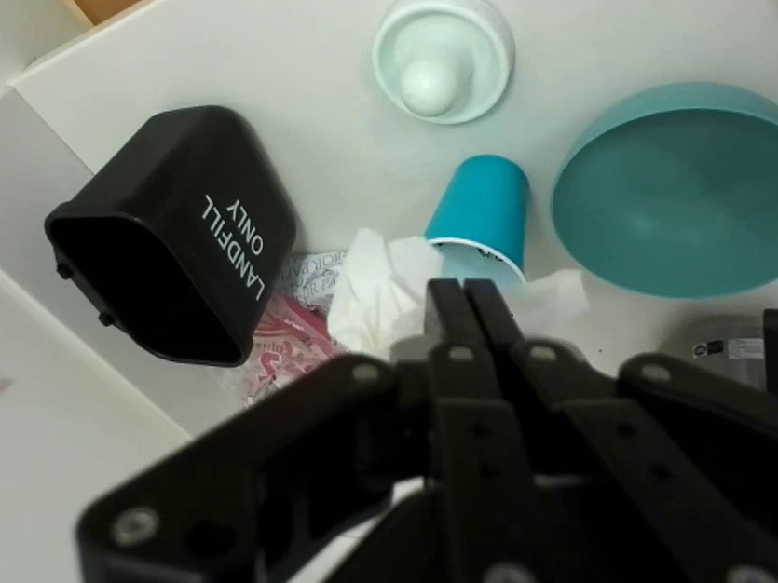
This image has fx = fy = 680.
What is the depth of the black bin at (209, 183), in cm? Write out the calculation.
True size ≈ 18.6 cm
Edges: (112, 157), (261, 314)
Size in the image = √((261 - 112)² + (314 - 157)²) = 216 px
Distance = focal length × true size / size in the image = 680 × 18.6 / 216 = 58.6 cm
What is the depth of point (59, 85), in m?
0.657
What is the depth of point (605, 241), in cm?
52.8
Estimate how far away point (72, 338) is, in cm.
73.0
